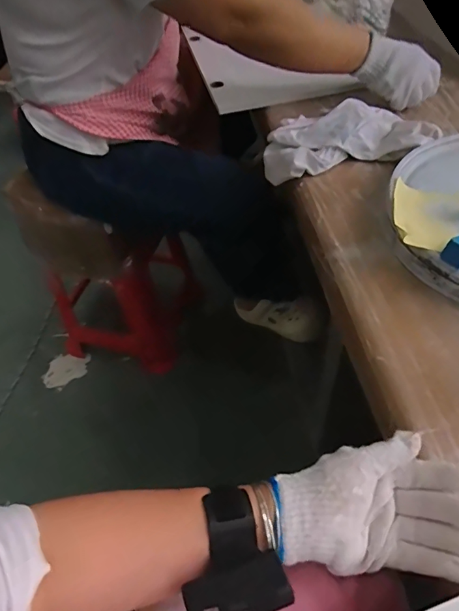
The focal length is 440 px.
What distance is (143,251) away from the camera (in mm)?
1026

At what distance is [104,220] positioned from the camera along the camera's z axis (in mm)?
918

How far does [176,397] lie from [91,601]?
43.33 inches

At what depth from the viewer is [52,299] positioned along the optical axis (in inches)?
57.86

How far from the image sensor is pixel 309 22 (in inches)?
24.39

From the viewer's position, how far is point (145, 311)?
1355mm

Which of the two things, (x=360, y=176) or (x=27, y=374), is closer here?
(x=360, y=176)

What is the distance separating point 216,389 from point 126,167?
78.4 centimetres

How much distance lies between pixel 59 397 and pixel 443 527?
122.4 centimetres

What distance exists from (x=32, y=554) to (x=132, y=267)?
2.705 ft

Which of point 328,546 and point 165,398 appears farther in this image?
point 165,398

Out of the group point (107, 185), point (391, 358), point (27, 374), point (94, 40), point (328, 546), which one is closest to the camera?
point (328, 546)

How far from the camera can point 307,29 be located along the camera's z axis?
625 mm

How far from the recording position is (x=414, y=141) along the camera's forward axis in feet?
1.961

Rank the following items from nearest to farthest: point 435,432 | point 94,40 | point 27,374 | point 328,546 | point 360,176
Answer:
point 328,546 → point 435,432 → point 360,176 → point 94,40 → point 27,374

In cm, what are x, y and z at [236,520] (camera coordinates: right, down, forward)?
(0.6, 15.9, 32.5)

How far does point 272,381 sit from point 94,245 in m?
0.691

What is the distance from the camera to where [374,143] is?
0.633 meters

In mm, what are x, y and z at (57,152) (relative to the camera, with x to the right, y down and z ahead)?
(-318, -283, 808)

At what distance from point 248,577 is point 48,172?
0.801m

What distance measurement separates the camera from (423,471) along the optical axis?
35.7cm

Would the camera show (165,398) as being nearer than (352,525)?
No

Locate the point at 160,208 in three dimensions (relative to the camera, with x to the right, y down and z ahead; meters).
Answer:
(-0.148, -0.206, 0.933)
